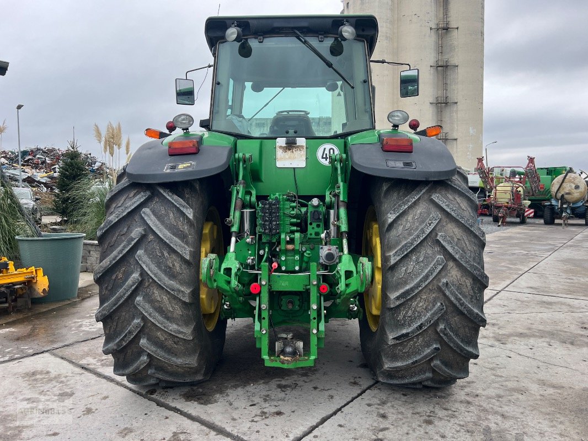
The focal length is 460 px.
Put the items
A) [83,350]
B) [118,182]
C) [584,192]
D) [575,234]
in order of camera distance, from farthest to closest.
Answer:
1. [584,192]
2. [575,234]
3. [83,350]
4. [118,182]

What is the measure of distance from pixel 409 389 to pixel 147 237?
201cm

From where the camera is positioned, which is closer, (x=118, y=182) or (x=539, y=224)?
(x=118, y=182)

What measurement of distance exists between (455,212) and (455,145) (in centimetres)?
3496

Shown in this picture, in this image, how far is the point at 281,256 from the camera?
2.90m

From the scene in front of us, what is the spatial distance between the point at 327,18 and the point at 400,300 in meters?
2.29

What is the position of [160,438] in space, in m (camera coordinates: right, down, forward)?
(-0.73, 1.19, 2.49)

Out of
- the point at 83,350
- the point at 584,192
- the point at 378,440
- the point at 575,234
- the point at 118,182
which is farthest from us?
the point at 584,192

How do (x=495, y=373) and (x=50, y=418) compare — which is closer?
(x=50, y=418)

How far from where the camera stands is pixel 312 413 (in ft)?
9.05

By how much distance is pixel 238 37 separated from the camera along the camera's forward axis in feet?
11.5

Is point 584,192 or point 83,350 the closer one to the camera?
point 83,350

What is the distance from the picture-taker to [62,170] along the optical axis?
12.4 metres

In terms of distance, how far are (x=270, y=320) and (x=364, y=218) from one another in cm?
117

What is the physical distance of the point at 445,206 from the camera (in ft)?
8.72

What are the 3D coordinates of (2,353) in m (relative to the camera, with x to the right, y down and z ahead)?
(-2.54, 1.16, 3.97)

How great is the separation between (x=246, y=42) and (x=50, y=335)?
338 cm

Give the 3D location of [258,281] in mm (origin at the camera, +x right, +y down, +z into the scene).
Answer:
(-219, 378, 2797)

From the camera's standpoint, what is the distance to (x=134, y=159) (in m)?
2.92

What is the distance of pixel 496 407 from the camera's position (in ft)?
9.50

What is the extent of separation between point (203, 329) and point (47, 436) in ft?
3.34

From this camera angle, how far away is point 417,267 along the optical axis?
259 centimetres

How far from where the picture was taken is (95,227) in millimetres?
8438
